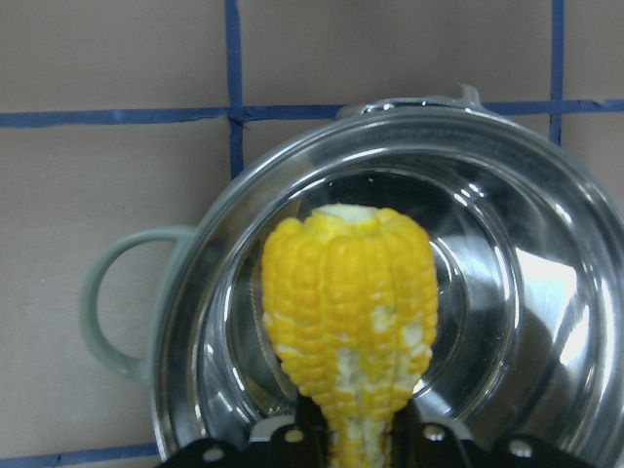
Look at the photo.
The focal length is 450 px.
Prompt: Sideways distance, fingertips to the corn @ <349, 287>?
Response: Left: 0.3 cm.

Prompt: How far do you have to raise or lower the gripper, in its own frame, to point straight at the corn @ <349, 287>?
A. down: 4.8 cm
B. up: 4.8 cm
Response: B. up: 4.8 cm

